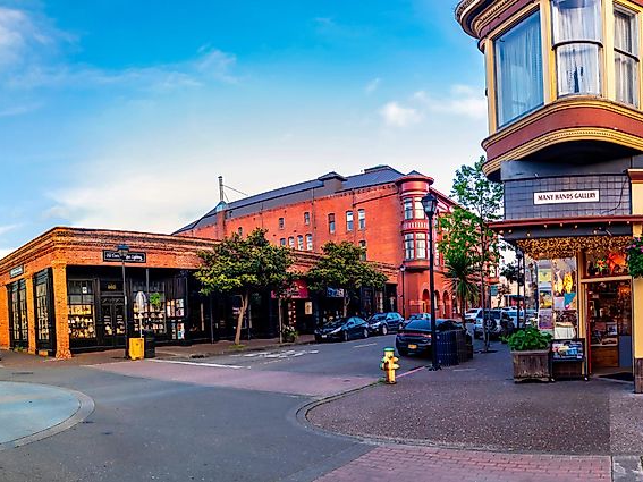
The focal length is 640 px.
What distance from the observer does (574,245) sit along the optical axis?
44.8 feet

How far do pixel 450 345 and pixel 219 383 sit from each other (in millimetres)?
7239

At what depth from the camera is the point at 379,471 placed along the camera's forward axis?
762 cm

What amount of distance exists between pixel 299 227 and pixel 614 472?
59.5 meters

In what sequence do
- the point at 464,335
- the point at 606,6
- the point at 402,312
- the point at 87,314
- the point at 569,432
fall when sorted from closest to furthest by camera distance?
the point at 569,432 → the point at 606,6 → the point at 464,335 → the point at 87,314 → the point at 402,312

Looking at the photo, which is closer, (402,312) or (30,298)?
(30,298)

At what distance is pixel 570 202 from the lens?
43.9ft

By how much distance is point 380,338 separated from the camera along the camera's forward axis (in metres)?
35.7

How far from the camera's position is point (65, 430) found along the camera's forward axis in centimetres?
1020

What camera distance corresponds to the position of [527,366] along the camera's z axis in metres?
14.0

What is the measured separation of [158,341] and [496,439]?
79.4 feet

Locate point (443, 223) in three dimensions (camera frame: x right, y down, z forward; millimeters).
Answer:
(4715, -657, 25276)

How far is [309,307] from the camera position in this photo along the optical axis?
41858 mm

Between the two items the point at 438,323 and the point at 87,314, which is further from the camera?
the point at 87,314

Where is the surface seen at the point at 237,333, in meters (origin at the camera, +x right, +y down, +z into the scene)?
(-4.16, 4.59, 31.44)

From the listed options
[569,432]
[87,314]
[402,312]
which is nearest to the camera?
[569,432]

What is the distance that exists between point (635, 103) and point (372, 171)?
5213 cm

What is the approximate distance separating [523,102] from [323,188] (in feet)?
168

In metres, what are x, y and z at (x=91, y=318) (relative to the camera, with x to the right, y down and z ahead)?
(-10.48, 3.52, 28.54)

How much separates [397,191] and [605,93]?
45.8 m

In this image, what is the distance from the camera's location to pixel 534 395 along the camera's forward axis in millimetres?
12363

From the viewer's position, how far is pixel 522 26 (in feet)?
45.4

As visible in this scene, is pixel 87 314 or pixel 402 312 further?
pixel 402 312
